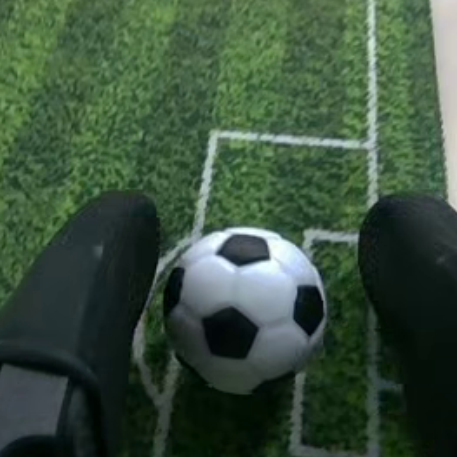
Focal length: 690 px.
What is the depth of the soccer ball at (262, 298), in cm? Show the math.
Actual span: about 2.3 cm
Edges: (171, 340), (316, 274)
Apparent span = sqrt((316 - 171)^2 + (340 - 274)^2) = 159 px
Depth = focal length * actual span / apparent span = 690 * 2.3 / 159 = 10.0 cm
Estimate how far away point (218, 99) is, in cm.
13.6
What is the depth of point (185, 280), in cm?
10.0
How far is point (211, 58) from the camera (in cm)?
14.4
